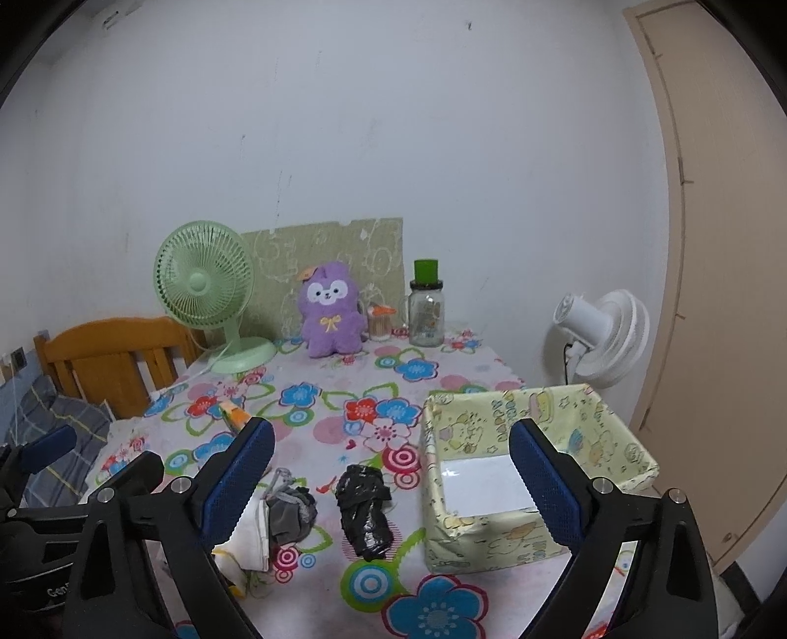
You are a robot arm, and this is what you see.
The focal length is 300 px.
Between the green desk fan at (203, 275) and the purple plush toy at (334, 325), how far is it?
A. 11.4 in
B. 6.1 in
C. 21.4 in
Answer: A
